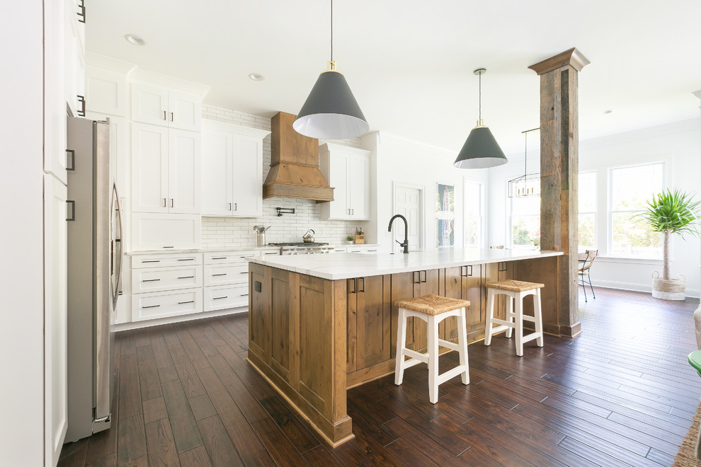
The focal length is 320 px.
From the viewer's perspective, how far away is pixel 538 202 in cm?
782

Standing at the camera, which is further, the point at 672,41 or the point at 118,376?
the point at 672,41

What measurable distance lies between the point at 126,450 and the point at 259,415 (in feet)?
2.23

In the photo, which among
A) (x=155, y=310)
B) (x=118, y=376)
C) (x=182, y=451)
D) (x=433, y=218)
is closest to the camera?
(x=182, y=451)

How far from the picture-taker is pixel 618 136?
21.0 feet

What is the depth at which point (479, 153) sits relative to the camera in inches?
137

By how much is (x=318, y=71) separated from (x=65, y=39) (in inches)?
104

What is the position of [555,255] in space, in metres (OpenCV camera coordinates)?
(2.24, 0.24, 3.45)

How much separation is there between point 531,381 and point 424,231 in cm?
490

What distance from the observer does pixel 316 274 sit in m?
1.77

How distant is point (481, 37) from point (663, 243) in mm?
5043

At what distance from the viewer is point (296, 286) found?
2055 mm

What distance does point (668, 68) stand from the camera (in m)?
3.89

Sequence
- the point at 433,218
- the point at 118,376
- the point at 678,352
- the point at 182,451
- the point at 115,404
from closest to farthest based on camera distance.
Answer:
the point at 182,451 → the point at 115,404 → the point at 118,376 → the point at 678,352 → the point at 433,218

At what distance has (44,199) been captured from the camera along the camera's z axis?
1148 millimetres

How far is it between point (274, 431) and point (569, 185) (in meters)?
3.70

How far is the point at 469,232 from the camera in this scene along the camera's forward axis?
8461mm

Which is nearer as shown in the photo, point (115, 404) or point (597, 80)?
point (115, 404)

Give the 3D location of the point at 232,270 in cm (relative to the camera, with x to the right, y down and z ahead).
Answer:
(-167, 53, 448)

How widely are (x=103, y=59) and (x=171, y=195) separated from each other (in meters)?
1.62

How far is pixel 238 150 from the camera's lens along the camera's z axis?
484 cm

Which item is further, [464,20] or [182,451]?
[464,20]

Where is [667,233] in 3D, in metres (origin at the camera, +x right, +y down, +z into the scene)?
(5.36, 0.01, 5.34)
